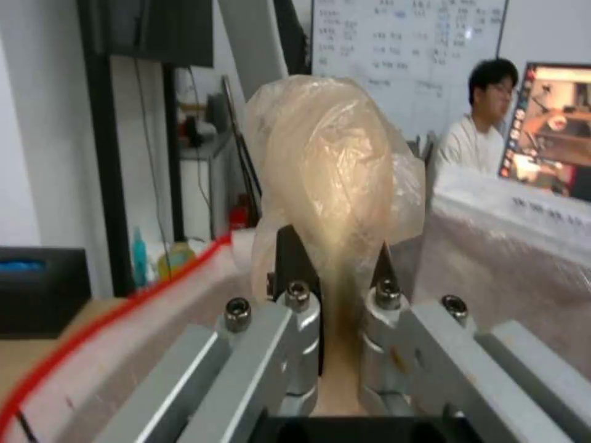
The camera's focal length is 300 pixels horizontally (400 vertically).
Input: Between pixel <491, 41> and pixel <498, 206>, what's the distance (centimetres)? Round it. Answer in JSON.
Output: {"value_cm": 303}
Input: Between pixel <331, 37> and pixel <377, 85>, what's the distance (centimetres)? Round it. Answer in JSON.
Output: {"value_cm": 50}
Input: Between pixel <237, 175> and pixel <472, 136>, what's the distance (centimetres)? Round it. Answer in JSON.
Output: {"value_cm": 198}
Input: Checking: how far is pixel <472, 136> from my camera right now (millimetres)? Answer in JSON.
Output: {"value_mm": 1849}
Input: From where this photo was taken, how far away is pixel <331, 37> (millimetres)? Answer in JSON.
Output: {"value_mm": 2514}
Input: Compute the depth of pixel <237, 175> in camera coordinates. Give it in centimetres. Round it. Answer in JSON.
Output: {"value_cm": 291}
